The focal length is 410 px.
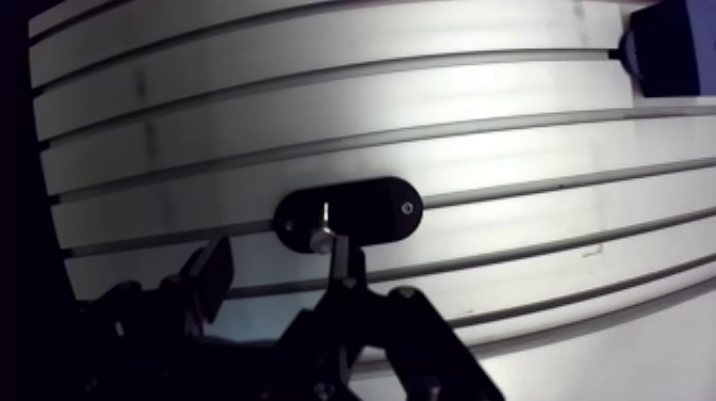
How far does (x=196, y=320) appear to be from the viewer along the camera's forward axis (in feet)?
0.417

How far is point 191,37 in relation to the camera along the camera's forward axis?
0.892 ft

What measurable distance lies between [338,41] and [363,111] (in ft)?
0.176

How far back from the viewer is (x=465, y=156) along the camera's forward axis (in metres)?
0.283

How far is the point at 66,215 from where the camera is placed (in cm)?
29.4

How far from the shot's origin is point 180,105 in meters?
0.281

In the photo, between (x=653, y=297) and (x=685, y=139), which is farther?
(x=653, y=297)

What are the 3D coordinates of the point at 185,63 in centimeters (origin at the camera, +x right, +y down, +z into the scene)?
(-12.4, -10.9, 27.0)

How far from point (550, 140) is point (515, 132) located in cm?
3.0

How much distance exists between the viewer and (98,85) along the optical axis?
272 millimetres

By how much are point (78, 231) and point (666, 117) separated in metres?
0.524

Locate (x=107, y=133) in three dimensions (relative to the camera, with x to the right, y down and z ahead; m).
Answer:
(-0.198, -0.062, 0.280)

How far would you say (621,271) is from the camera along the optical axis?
30.0 cm

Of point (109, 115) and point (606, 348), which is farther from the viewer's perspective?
point (606, 348)

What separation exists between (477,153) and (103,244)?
31.3 centimetres

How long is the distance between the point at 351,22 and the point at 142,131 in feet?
0.579

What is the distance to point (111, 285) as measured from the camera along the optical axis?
1.004ft

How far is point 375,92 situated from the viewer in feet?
0.902

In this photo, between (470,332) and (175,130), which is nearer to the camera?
(175,130)

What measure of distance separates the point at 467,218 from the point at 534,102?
10.1 cm

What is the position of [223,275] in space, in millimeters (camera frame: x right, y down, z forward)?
(-54, 26, 161)
